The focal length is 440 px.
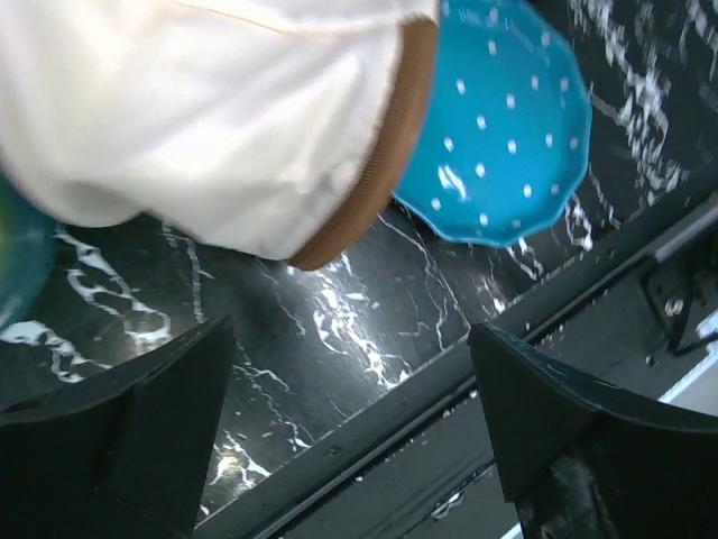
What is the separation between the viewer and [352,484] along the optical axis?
13.09 inches

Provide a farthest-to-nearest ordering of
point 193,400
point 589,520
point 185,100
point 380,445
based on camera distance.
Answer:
1. point 380,445
2. point 185,100
3. point 193,400
4. point 589,520

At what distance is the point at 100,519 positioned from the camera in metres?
0.076

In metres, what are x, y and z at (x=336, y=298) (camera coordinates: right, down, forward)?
(-0.018, 0.018, 0.329)

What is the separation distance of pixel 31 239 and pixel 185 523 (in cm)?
16.9

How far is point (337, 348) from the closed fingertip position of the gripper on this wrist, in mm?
185

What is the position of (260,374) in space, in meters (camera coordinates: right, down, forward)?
(-0.072, 0.073, 0.315)

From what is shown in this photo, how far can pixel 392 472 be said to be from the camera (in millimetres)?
340

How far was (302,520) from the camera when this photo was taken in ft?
1.059

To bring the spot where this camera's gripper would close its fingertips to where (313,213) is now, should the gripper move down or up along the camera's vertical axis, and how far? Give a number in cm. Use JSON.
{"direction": "up", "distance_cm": 4.4}

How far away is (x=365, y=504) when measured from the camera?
33.4 cm

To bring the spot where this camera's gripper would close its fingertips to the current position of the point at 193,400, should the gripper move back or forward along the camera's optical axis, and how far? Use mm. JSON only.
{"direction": "back", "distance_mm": 38}

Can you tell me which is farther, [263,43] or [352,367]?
[352,367]

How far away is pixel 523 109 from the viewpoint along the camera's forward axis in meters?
0.357

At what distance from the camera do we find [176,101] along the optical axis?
15.3 cm

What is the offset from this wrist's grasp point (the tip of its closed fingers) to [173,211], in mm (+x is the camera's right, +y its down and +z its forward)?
(-67, -42, 12)

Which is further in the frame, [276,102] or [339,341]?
[339,341]

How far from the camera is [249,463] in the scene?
314mm

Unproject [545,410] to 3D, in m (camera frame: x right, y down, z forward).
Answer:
(0.039, 0.029, 0.091)

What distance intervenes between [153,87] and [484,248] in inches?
10.87

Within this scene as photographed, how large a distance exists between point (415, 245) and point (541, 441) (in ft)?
0.849

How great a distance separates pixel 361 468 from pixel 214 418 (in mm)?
238

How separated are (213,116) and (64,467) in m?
0.126

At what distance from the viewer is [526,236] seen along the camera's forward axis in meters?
0.372

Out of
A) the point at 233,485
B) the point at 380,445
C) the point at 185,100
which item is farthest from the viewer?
the point at 380,445

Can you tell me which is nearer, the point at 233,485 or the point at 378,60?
the point at 378,60
